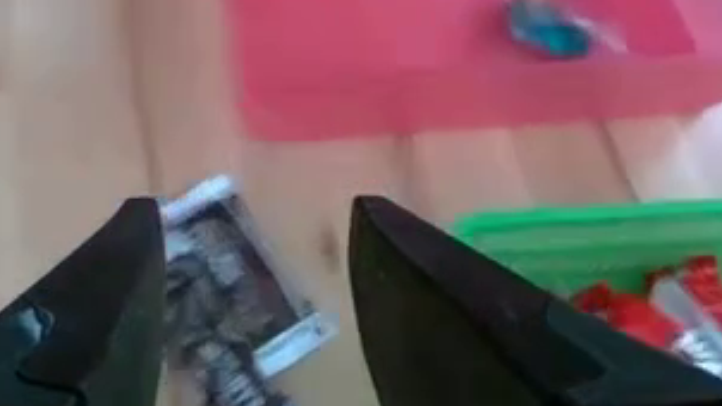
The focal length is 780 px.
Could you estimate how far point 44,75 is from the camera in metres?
0.325

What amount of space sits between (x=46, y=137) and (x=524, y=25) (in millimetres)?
230

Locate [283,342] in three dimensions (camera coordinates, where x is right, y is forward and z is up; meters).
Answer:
(-0.031, 0.305, -0.053)

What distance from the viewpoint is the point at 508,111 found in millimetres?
355

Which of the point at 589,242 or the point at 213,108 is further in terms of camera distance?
the point at 213,108

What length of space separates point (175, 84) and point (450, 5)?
14.5 centimetres

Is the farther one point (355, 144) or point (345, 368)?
point (355, 144)

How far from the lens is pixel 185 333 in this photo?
0.960 ft

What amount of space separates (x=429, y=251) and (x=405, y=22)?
30.8cm

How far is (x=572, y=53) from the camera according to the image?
39.0cm

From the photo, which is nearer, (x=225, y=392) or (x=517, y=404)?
(x=517, y=404)

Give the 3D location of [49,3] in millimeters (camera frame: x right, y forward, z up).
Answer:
(-145, 339, 93)

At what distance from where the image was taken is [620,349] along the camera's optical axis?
0.237ft

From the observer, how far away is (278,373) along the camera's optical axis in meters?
0.308

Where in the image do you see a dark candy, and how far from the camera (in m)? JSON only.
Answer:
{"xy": [218, 325], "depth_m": 0.298}

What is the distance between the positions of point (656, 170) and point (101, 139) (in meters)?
0.251

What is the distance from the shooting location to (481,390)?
7.6cm

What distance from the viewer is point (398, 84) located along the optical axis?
0.305m
